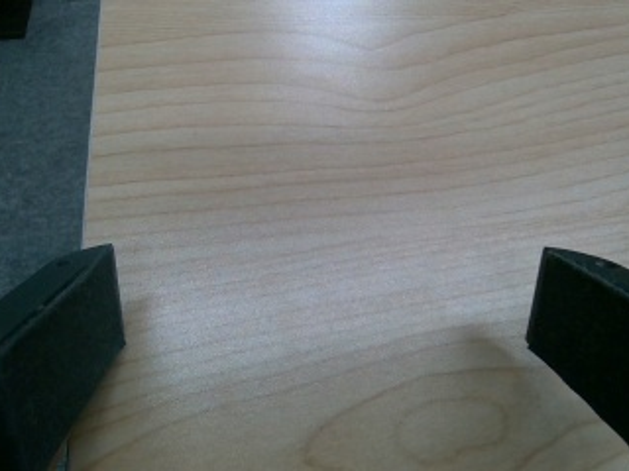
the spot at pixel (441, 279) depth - 11.0 cm.
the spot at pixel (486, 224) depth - 11.9 cm.
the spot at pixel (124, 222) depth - 10.8 cm.
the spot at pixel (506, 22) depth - 16.5 cm.
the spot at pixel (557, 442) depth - 9.4 cm.
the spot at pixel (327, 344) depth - 9.9 cm.
